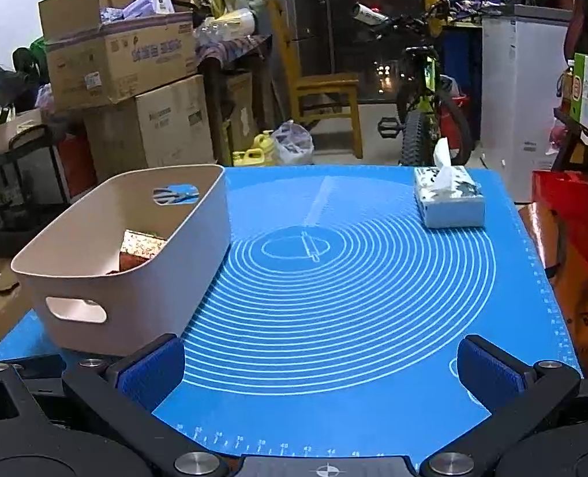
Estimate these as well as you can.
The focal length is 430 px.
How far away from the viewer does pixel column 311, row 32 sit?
2961 mm
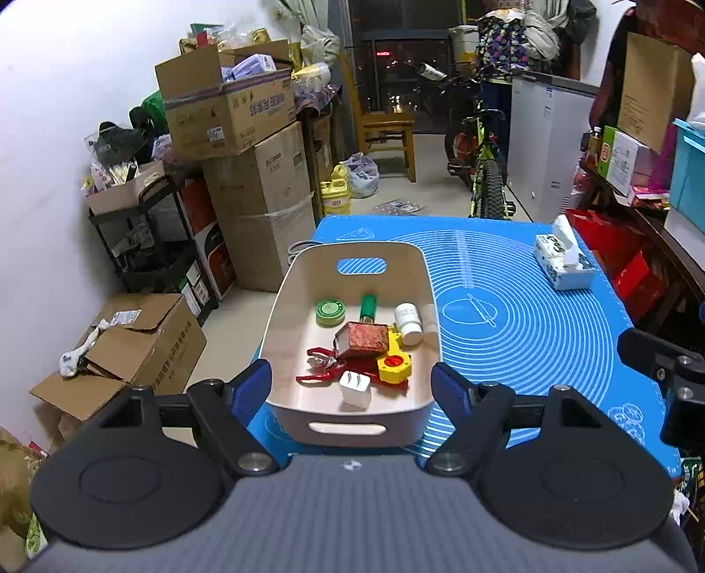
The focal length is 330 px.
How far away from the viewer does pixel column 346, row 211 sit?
1774 mm
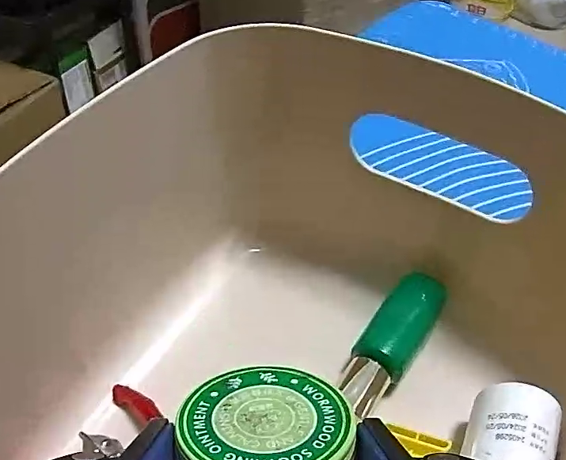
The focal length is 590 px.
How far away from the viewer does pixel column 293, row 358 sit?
259 mm
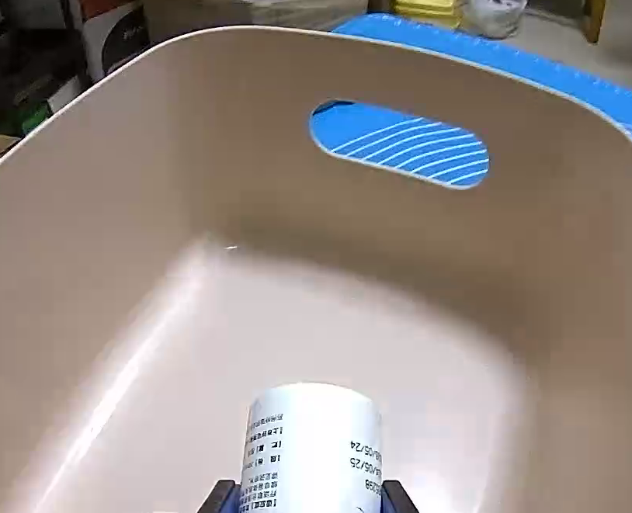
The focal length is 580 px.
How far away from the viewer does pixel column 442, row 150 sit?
381 mm
